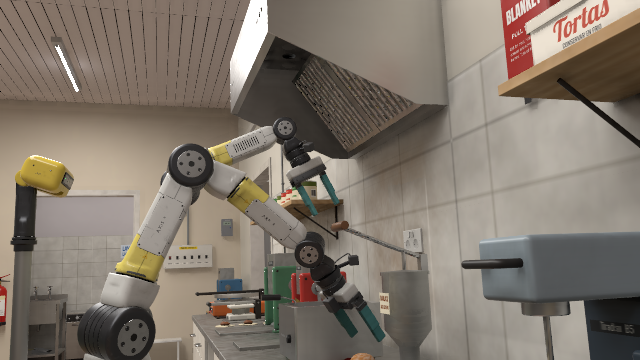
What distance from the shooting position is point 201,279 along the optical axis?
6194 millimetres

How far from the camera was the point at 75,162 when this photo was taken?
19.746 ft

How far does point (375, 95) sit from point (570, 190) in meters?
0.933

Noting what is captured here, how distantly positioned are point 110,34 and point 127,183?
7.066ft

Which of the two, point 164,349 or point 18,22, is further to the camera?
point 164,349

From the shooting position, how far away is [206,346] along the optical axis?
312.5cm

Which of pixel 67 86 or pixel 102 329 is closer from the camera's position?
pixel 102 329

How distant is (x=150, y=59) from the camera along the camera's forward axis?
4982 mm

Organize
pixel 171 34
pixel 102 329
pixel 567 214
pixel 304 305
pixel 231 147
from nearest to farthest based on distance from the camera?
pixel 102 329 → pixel 567 214 → pixel 231 147 → pixel 304 305 → pixel 171 34

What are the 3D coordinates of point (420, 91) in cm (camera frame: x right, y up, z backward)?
(32.5, 28.6, -175.5)

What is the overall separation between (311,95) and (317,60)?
26.2 centimetres

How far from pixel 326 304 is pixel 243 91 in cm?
112.6

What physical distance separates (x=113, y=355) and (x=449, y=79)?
50.56 inches

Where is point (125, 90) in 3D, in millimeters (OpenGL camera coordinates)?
(-2080, 957, -5798)

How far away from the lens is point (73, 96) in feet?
19.429

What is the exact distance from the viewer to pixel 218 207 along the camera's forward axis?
637.9 centimetres

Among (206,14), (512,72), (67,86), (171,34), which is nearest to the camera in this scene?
(512,72)

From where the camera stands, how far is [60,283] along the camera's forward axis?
26.045ft

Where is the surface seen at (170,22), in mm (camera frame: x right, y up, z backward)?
(-1175, 1238, -4262)

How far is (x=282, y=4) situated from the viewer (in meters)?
1.668

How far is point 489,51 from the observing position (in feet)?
5.132

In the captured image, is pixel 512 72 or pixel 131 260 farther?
pixel 512 72

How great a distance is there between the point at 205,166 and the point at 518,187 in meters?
0.808
